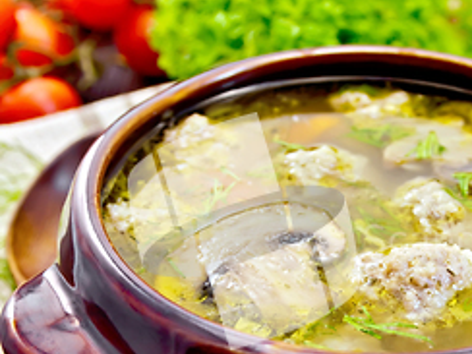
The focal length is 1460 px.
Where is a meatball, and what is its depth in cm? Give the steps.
Location: (322, 165)
Edge pixels: (283, 165), (364, 163)
Size in the image = √((364 - 283)² + (165 - 163)²) = 81 px
Real size ≈ 2.1 cm
Distance from the camera = focal length × real size / size in the image = 1460 × 2.1 / 81 = 37.9 cm
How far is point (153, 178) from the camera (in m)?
0.377
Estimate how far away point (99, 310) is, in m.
0.326
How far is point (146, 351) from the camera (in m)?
0.317
